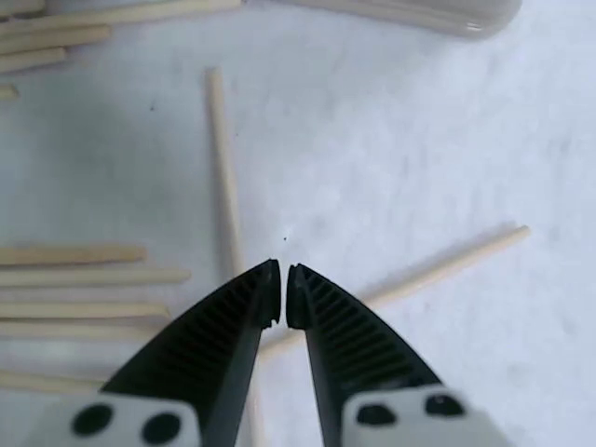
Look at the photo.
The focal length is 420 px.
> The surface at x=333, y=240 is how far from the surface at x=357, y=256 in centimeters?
1.0 centimeters
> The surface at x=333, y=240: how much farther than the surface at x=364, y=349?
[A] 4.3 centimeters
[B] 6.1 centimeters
[B] 6.1 centimeters
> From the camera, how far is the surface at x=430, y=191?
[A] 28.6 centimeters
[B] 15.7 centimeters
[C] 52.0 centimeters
[B] 15.7 centimeters
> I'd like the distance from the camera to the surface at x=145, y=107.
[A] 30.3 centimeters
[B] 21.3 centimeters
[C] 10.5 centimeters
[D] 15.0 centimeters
[D] 15.0 centimeters
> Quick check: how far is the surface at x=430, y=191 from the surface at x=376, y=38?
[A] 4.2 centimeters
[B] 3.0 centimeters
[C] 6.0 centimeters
[C] 6.0 centimeters
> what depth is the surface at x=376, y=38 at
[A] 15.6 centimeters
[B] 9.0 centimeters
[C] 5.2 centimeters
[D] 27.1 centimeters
[A] 15.6 centimeters
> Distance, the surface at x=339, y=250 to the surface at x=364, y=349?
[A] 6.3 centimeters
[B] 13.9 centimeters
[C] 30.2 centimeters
[A] 6.3 centimeters
